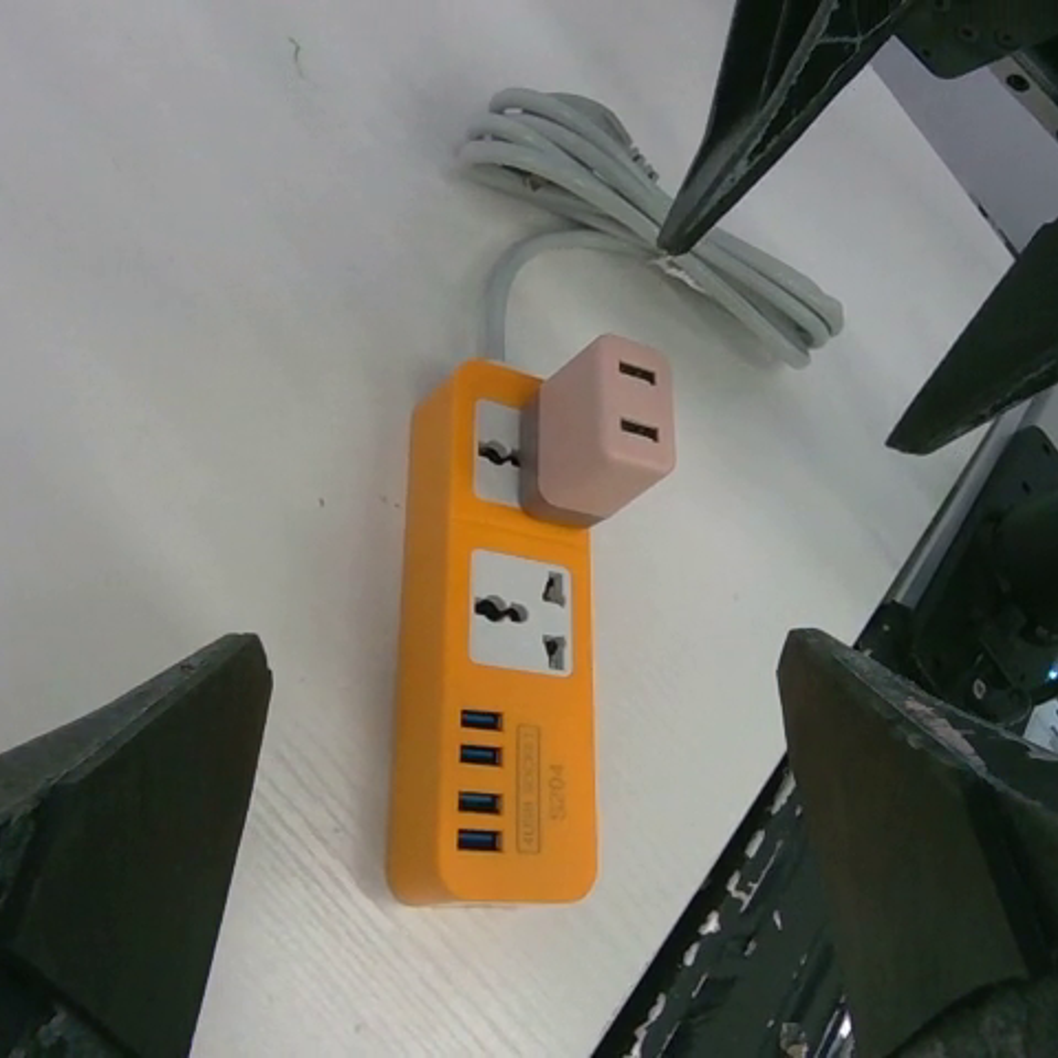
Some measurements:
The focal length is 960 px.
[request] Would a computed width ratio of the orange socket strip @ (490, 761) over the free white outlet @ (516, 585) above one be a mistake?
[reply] No
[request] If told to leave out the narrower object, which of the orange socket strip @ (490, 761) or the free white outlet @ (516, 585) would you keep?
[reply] The orange socket strip
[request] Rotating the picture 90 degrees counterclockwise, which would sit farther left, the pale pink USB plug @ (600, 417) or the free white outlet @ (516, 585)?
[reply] The pale pink USB plug
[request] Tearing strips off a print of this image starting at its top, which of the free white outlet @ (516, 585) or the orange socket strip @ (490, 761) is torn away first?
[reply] The free white outlet
